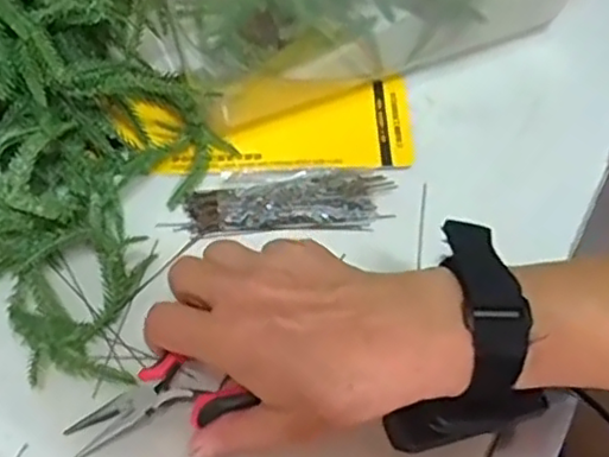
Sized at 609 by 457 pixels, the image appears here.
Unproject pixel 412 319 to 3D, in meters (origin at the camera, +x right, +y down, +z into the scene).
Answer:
(0.044, 0.038, 0.299)

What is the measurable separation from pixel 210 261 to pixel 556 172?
0.742ft

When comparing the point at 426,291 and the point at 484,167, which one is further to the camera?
the point at 484,167

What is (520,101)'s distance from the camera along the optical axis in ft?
1.58

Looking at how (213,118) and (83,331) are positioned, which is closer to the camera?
(83,331)

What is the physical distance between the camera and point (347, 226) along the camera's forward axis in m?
0.43

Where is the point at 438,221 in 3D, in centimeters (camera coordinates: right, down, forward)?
(7.8, -0.4, 43.4)

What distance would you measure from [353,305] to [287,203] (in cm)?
13.1

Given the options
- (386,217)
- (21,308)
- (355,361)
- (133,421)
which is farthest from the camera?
(386,217)

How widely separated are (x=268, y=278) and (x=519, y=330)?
108mm

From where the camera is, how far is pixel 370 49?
0.49m

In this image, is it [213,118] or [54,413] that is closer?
[54,413]

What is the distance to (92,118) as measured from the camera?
42.4cm

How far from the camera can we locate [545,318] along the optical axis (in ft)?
0.97

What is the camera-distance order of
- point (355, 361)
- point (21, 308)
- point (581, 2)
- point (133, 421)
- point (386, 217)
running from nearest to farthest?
point (355, 361) < point (133, 421) < point (21, 308) < point (386, 217) < point (581, 2)

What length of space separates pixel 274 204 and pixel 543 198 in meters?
0.16

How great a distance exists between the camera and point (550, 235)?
430 millimetres

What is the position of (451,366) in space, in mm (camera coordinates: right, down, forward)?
(58, 55, 293)

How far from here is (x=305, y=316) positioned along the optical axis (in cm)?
30.8

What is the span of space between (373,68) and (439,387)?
254 millimetres

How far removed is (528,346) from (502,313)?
0.02 metres

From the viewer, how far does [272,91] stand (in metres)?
0.46

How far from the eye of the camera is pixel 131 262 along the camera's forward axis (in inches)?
16.31
